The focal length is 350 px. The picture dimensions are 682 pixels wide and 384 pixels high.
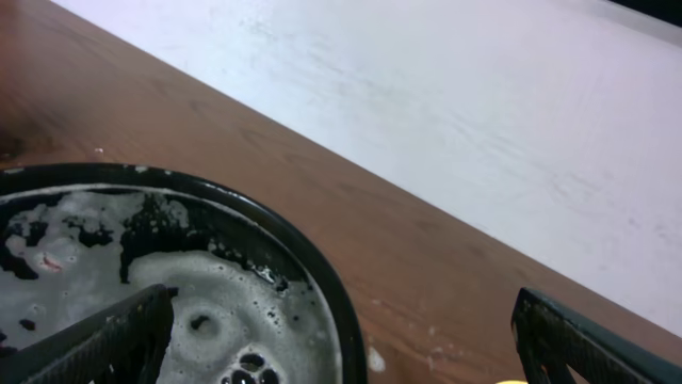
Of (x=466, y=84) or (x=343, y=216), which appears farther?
(x=466, y=84)

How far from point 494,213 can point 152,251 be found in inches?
20.59

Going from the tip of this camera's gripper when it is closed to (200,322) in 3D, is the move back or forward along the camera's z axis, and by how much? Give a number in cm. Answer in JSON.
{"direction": "forward", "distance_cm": 16.9}

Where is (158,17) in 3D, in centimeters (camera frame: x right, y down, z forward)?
(-36.2, -34.7, 69.1)

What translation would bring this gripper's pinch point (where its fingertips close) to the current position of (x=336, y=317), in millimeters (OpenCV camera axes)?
(-1, 81, 221)

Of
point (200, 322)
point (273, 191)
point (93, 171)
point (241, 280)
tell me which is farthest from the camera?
point (273, 191)

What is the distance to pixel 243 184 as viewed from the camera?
0.452m

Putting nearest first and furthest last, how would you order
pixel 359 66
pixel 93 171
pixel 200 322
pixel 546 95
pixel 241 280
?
pixel 200 322 → pixel 241 280 → pixel 93 171 → pixel 546 95 → pixel 359 66

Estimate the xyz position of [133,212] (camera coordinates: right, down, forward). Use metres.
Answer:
(-0.196, 0.022, 0.330)

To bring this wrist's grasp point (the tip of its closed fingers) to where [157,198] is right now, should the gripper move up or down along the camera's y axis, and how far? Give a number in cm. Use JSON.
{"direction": "up", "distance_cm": 2.6}

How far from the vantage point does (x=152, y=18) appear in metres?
0.696

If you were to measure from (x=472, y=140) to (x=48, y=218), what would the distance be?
0.553 m

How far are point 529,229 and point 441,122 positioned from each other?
236 mm

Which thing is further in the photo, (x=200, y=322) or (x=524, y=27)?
(x=524, y=27)

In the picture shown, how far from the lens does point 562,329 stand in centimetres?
7.6

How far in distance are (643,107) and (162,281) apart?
0.631 metres

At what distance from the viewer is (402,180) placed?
0.631 metres

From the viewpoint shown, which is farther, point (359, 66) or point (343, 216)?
point (359, 66)

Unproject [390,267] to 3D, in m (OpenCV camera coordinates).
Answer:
(0.064, 0.094, 0.423)

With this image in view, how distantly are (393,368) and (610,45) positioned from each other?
1.671 ft

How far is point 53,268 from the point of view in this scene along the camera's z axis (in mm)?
256

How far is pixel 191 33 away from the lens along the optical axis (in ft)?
2.219

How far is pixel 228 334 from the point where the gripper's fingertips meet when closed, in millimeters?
205

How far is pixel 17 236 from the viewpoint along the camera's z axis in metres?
0.265

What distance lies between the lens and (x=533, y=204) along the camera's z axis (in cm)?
56.8

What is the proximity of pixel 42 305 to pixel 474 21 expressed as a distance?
0.592 metres

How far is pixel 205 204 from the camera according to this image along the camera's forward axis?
1.242ft
